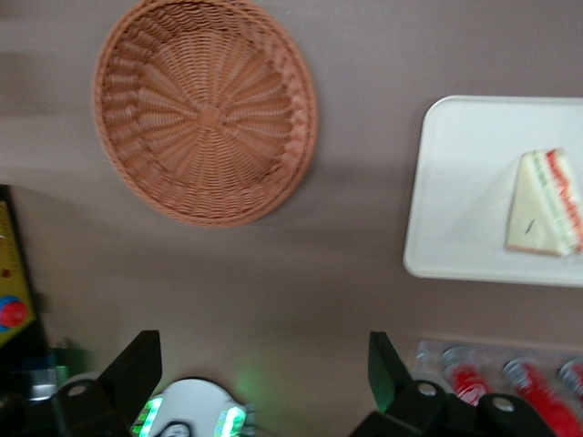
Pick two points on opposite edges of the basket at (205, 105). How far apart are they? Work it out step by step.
Physical span ≈ 28.8 cm
Edge pixels: (95, 113), (317, 113)
Span in the image = 317 - 95 = 222 px
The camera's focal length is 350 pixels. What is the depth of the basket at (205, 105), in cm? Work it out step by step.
Distance = focal length · physical span / span in the image = 350 · 28.8 / 222 = 45.4 cm
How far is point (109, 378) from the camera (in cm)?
11.3
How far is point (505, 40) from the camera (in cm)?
43.0
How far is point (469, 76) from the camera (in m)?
0.447
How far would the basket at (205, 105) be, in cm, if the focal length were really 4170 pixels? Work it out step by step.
Distance = focal length · physical span / span in the image = 4170 · 28.8 / 222 = 541.0 cm
